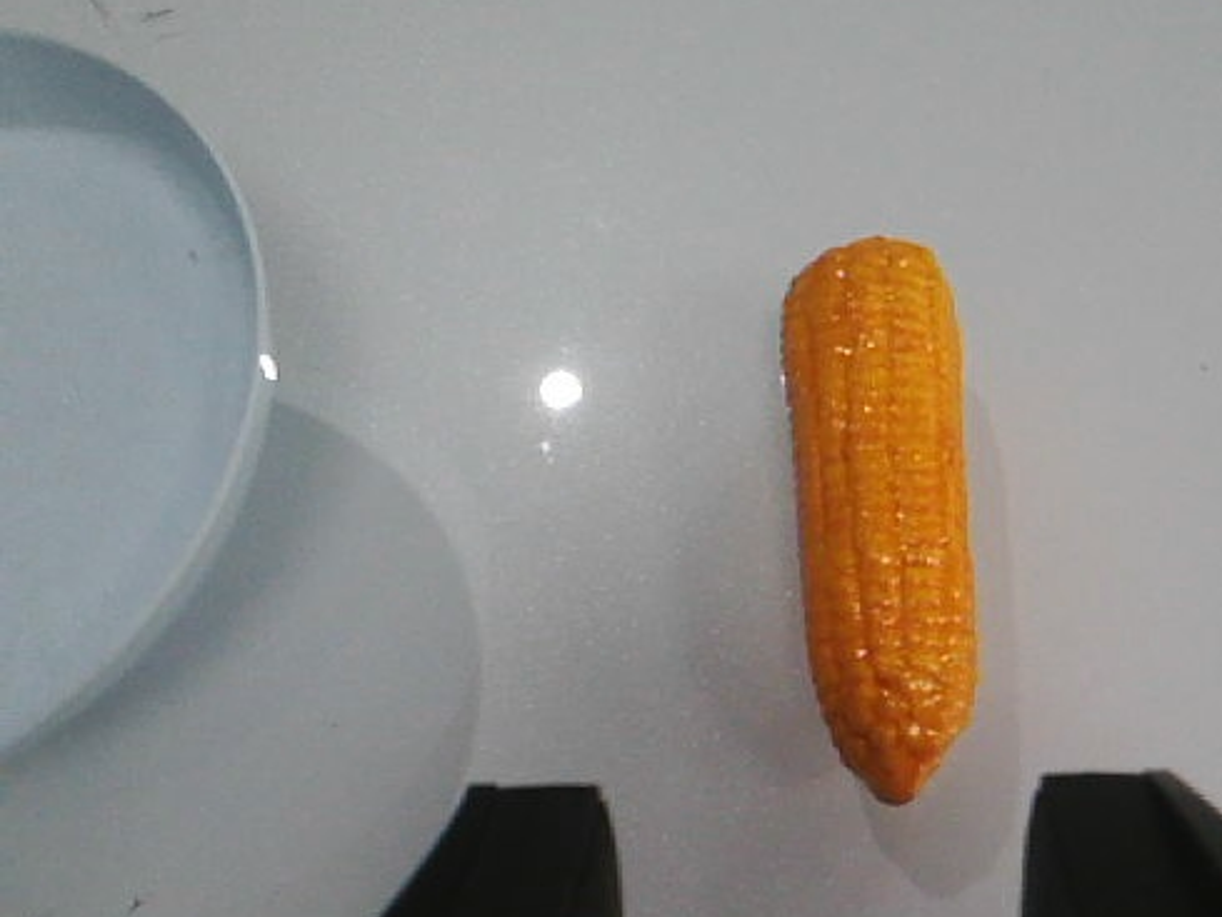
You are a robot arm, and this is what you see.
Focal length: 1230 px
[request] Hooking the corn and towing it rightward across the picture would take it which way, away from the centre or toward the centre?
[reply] away from the centre
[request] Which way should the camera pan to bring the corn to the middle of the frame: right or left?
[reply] right
